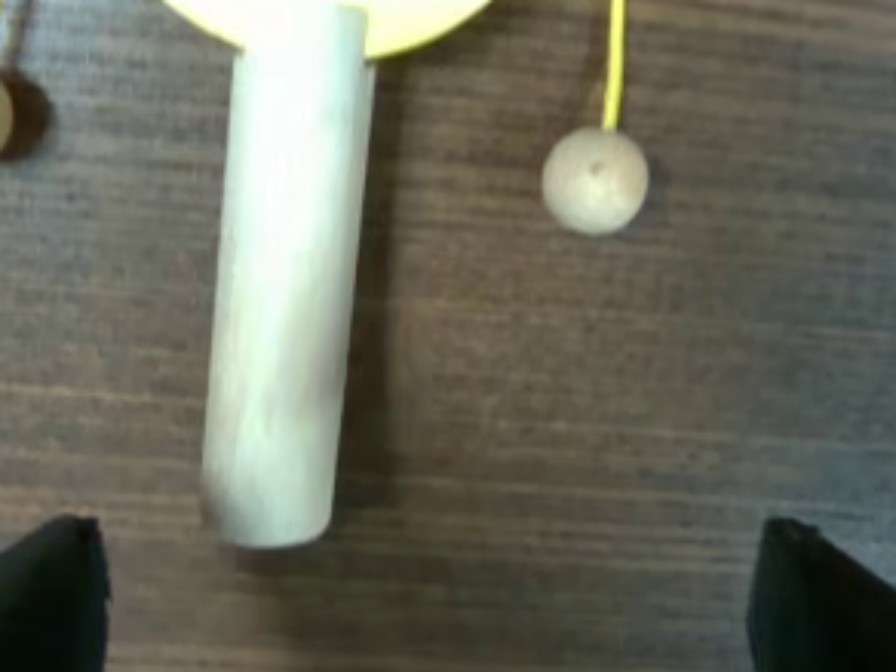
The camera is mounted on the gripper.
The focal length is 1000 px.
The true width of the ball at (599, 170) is 0.5 inches.
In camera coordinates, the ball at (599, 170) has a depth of 4.4 inches.
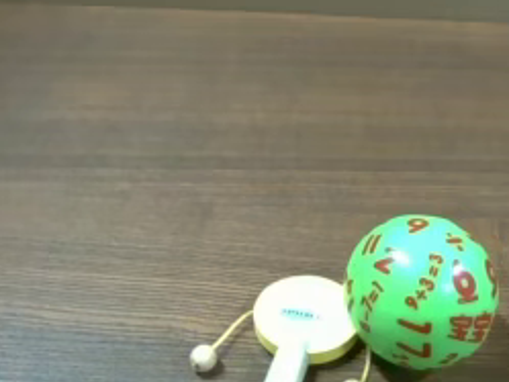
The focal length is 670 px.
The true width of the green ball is 2.4 inches.
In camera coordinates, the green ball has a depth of 10.3 inches.
